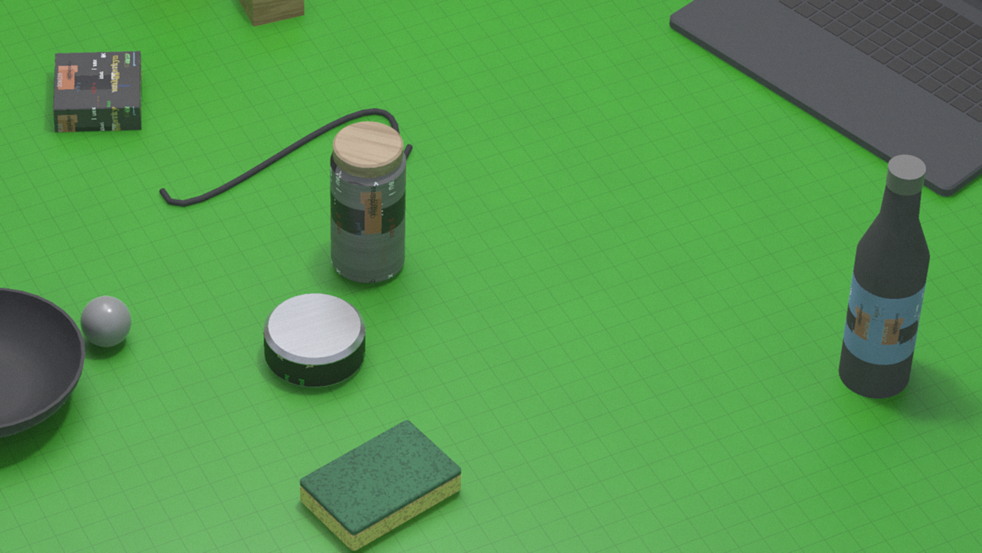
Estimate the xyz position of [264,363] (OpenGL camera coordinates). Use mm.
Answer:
(-190, -73, -2602)

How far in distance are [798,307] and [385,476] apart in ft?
1.382

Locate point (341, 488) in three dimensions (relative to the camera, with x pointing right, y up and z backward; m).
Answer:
(-0.119, -0.168, -2.467)

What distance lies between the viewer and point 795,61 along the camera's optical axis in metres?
2.897

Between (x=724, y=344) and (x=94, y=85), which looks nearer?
(x=724, y=344)

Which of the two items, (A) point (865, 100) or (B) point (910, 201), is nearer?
(B) point (910, 201)

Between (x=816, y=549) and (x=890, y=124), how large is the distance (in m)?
0.522

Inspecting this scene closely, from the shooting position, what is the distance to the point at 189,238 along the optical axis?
2712 millimetres

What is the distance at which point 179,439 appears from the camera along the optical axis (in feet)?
8.316

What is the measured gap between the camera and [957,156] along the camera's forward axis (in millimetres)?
2804

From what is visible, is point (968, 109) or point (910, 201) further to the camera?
point (968, 109)

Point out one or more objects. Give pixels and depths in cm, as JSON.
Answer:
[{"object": "jar", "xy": [367, 202], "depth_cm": 260.5}, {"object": "ball", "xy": [105, 321], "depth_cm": 258.1}]

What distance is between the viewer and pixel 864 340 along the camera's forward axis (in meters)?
2.554

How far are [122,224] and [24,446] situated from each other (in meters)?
0.277

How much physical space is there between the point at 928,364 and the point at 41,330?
2.454 feet

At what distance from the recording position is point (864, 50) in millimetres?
2911

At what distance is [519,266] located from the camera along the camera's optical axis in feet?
8.853

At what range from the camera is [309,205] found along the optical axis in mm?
2749
